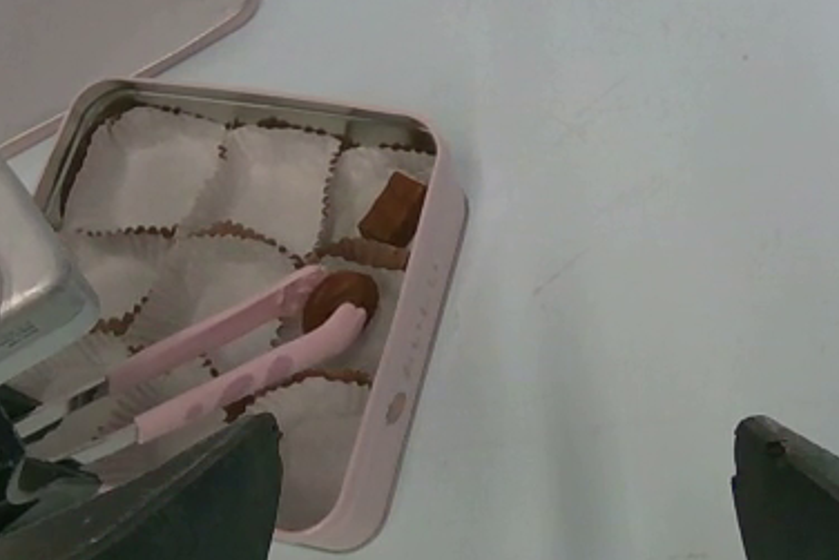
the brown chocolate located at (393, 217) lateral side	left
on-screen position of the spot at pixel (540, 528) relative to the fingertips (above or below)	below
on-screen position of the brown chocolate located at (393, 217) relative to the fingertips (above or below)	above
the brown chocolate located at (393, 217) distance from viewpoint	384 millimetres
